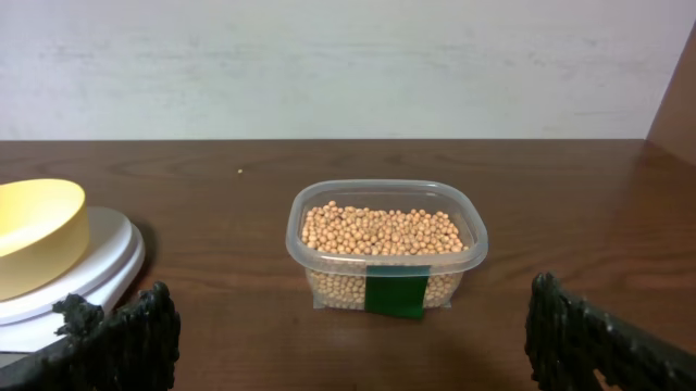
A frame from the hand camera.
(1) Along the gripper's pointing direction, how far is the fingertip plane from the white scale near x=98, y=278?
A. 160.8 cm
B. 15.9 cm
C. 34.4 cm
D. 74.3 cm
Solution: B
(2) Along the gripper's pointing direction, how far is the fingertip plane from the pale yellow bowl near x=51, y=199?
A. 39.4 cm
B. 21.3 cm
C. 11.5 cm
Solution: B
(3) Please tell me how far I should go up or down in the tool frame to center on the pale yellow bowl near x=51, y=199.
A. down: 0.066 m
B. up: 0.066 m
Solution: A
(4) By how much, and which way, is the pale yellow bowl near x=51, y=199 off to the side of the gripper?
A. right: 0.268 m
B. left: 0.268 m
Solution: B
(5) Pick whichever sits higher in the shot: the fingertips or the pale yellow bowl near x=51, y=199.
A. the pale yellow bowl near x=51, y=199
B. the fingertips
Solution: A
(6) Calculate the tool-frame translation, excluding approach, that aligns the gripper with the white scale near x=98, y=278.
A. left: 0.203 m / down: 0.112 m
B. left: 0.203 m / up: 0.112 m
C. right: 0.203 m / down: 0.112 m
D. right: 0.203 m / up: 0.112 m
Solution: A
